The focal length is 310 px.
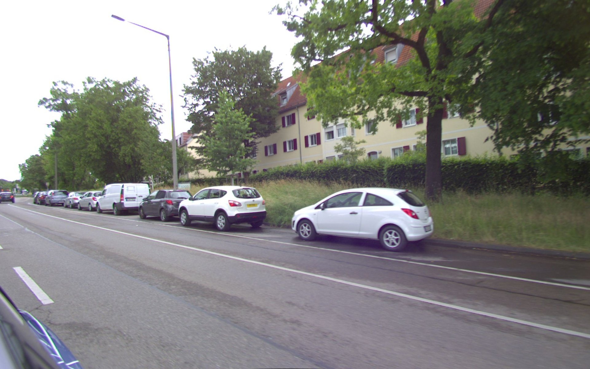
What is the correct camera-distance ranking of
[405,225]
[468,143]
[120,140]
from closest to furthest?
[405,225]
[468,143]
[120,140]

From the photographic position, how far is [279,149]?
37.3 metres

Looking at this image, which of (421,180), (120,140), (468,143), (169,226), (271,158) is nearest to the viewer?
(169,226)

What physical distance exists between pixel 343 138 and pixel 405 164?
6573 mm

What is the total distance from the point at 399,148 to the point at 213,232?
64.8 feet

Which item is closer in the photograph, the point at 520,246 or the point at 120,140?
the point at 520,246

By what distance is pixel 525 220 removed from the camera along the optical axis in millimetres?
7977

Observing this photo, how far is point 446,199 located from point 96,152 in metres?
32.1

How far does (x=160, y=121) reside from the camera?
117 ft

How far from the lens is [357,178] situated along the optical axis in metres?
21.2

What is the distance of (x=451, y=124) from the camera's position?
22.9m

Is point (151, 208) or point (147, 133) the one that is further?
point (147, 133)

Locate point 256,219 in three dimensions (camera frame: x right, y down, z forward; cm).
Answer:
(-123, 125, 1099)

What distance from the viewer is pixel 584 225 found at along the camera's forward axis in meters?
7.44

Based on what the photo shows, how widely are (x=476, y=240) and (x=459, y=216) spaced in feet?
3.35

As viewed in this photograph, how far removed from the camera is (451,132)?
902 inches

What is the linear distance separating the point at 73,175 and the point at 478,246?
6577 centimetres

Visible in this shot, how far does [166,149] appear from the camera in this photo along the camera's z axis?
3313cm

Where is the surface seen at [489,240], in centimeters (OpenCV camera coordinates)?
(485, 137, 750)

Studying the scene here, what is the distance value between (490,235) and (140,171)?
113 ft

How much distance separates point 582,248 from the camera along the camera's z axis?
650 cm

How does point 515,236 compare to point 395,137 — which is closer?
point 515,236

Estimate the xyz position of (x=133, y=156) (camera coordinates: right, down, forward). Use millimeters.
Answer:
(-15767, -2683, 30731)
